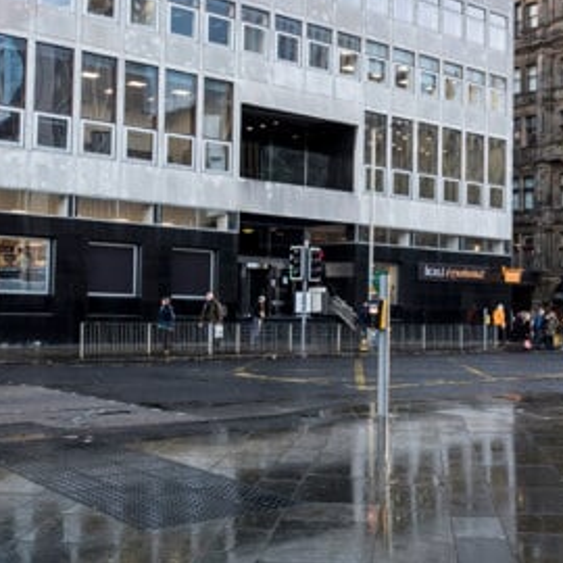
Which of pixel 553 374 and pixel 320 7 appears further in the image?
pixel 320 7

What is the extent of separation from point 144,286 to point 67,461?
24.4 meters

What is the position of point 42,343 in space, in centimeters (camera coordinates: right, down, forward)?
(-782, 204, 3142)

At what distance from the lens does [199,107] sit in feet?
115

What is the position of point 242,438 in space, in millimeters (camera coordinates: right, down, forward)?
(-446, 1880, 11092)

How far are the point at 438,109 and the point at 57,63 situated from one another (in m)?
18.8

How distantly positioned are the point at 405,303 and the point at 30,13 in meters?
20.2

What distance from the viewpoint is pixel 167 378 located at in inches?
822

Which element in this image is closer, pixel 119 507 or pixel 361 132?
pixel 119 507

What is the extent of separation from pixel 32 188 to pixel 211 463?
934 inches

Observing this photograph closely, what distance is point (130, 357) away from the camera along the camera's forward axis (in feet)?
92.8

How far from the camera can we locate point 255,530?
6.46m

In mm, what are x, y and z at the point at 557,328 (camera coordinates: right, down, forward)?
(16004, 2719, 52004)

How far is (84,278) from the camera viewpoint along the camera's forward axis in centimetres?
3230

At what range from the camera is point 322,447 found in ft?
34.1

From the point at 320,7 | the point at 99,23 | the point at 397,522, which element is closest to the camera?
the point at 397,522

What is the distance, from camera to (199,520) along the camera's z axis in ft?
22.3

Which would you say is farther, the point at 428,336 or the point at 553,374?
the point at 428,336

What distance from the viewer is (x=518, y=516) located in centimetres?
685

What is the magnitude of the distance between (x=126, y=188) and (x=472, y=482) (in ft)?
87.0

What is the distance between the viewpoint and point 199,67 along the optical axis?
115 feet

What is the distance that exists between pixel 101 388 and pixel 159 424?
5.75 meters

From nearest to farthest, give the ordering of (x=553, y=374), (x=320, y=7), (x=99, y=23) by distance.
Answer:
(x=553, y=374) < (x=99, y=23) < (x=320, y=7)
